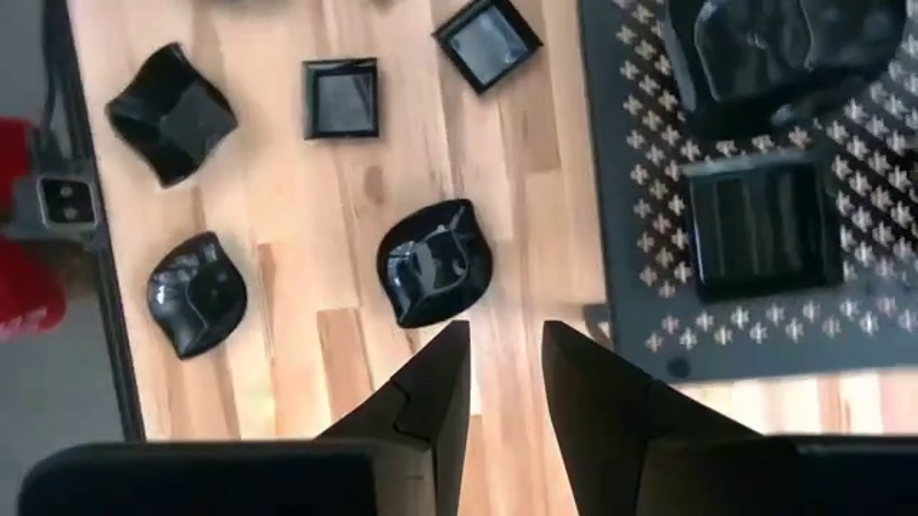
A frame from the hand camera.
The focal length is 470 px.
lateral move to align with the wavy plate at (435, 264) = Left by 3.6 cm.
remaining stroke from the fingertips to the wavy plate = 23.9 cm.
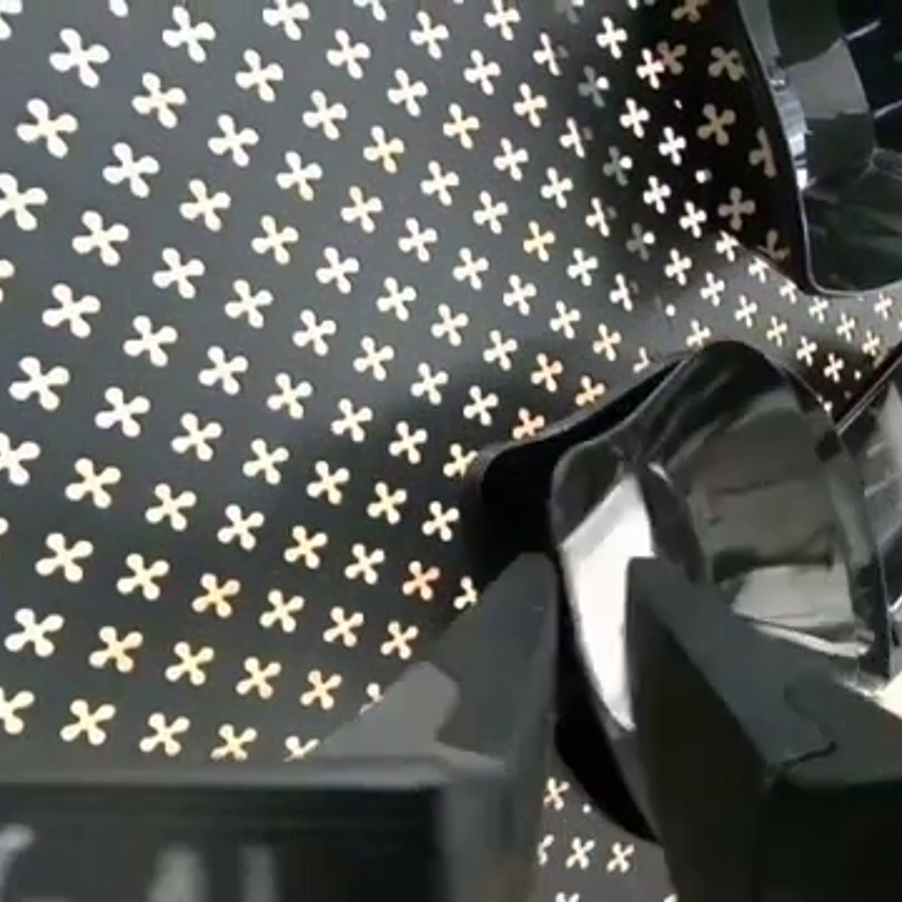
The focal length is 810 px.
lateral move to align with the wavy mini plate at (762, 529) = Right by 3.5 cm.
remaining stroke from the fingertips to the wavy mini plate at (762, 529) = 4.8 cm.
